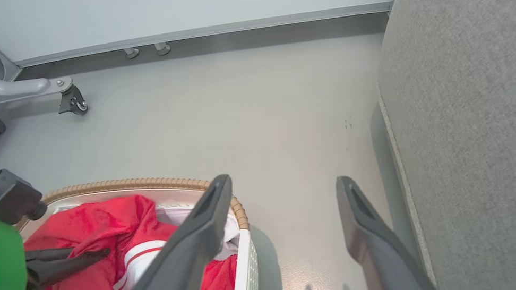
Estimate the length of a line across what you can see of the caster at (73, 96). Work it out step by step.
Actual size ≈ 6.1 cm
Edge pixels: (73, 113), (74, 85)
Size in pixels = √((74 − 73)² + (113 − 85)²) = 28 px
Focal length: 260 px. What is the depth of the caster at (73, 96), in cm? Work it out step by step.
Depth = focal length × actual size / size in pixels = 260 × 6.1 / 28 = 56.6 cm
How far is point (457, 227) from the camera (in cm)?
18.6
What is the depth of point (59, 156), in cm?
55.0
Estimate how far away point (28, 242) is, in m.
0.300
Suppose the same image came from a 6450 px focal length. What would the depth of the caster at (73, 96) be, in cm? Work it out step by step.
Depth = focal length × actual size / size in pixels = 6450 × 6.1 / 28 = 1405.2 cm
